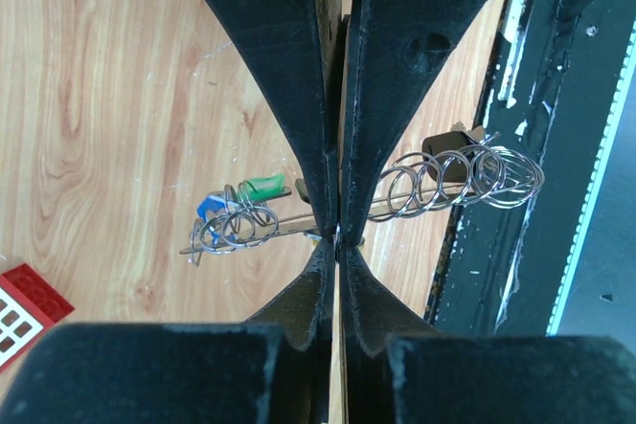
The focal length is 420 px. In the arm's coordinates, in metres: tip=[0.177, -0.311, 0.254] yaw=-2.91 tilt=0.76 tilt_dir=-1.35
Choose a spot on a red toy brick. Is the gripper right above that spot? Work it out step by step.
Red toy brick: pixel (0, 323)
Where the gripper would land: (334, 182)
Error right in the image ≈ -0.297 m
Error up in the image ≈ -0.127 m
Image right, in the arm's axes = (cos(yaw), sin(yaw)) = (cos(-2.91), sin(-2.91)) = (-0.973, -0.230)
Image up, in the arm's axes = (-sin(yaw), cos(yaw)) = (0.230, -0.973)
Move = error right * image right + error up * image up = -0.297 * (-0.973, -0.230) + (-0.127) * (0.230, -0.973) = (0.260, 0.192) m
Goal = tip + move = (0.177, -0.311) + (0.260, 0.192) = (0.437, -0.119) m
Distance to move = sqrt(0.260^2 + 0.192^2) = 0.323 m
Lined up (within 0.02 m)? 0.323 >= 0.02, so no
